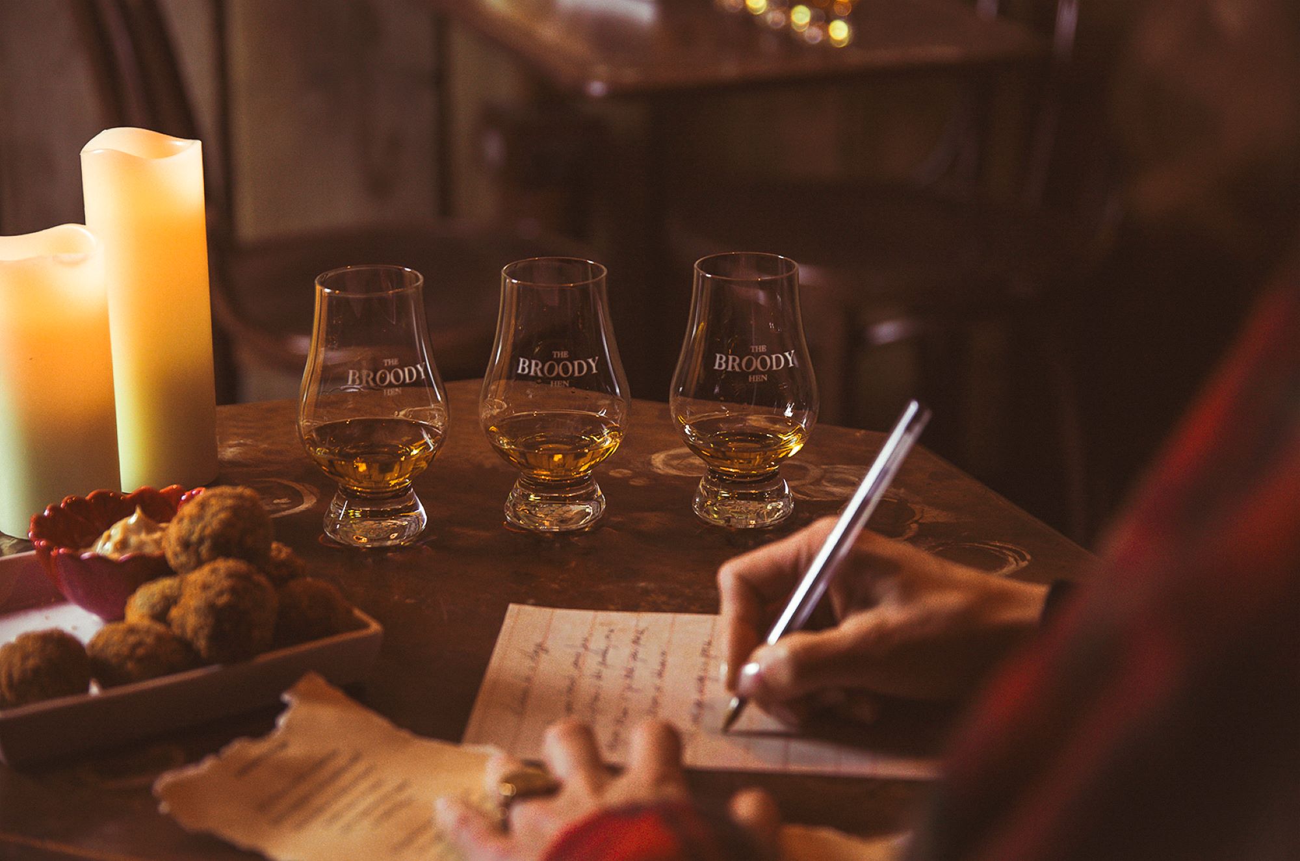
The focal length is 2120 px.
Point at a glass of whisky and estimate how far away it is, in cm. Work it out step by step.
Pixel: (370, 401)
Endpoints: (368, 266), (376, 546)
Apparent size = sqrt((376 - 368)**2 + (546 - 266)**2) = 280 px
Physical size ~ 11.6 cm
Depth = focal length * physical size / apparent size = 2120 * 11.6 / 280 = 87.8 cm
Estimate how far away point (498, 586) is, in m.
0.842
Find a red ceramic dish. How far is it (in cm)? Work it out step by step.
Pixel: (83, 532)
Endpoints: (49, 579), (201, 488)
Apparent size = sqrt((201 - 49)**2 + (579 - 488)**2) = 177 px
Physical size ~ 6.7 cm
Depth = focal length * physical size / apparent size = 2120 * 6.7 / 177 = 80.2 cm
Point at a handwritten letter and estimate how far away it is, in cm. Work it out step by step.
Pixel: (636, 691)
Endpoints: (491, 655), (932, 765)
Apparent size = sqrt((932 - 491)**2 + (765 - 655)**2) = 455 px
Physical size ~ 16.4 cm
Depth = focal length * physical size / apparent size = 2120 * 16.4 / 455 = 76.4 cm
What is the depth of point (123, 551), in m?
0.785
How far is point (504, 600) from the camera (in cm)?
83.1
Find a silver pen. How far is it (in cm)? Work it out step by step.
Pixel: (842, 533)
Endpoints: (723, 731), (920, 406)
Apparent size = sqrt((920 - 723)**2 + (731 - 406)**2) = 380 px
Physical size ~ 13.2 cm
Depth = focal length * physical size / apparent size = 2120 * 13.2 / 380 = 73.6 cm
